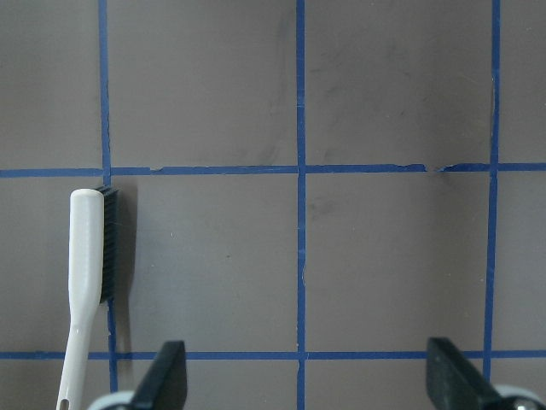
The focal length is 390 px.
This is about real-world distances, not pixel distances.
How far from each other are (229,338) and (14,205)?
323 millimetres

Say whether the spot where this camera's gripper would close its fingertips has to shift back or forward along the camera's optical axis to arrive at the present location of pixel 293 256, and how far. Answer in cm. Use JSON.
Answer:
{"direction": "forward", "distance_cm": 33.9}

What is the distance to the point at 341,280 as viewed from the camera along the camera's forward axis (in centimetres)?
50.0

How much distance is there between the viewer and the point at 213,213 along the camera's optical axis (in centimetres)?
49.6

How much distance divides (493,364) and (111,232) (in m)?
0.514

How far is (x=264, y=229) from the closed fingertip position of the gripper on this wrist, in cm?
33.9

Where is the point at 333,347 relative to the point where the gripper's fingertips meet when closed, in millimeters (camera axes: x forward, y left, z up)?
(347, -60, -126)

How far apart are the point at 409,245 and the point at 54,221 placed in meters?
0.450

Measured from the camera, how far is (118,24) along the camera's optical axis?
47.9 centimetres

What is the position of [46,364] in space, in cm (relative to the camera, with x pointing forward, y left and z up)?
(51.6, 30.5, -21.3)

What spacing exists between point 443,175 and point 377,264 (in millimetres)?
137

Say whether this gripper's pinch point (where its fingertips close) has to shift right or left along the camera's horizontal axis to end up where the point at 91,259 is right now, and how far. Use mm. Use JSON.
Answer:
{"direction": "left", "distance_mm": 223}

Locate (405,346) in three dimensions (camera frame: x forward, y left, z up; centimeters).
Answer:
(50.5, -16.3, -18.5)

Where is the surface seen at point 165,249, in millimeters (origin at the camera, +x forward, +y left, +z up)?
(501, 144, -60)

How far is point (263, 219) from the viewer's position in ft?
1.627

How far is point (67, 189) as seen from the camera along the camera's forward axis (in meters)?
0.496

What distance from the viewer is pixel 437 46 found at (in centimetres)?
47.6

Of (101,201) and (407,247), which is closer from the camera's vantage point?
(101,201)

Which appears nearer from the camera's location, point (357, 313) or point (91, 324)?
point (91, 324)

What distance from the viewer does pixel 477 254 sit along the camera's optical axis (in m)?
0.494

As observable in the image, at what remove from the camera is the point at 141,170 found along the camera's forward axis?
1.619 feet

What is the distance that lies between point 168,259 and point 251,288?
11.2 centimetres

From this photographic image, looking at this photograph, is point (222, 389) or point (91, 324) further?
point (222, 389)

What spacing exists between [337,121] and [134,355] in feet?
1.303

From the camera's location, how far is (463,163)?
0.486 m
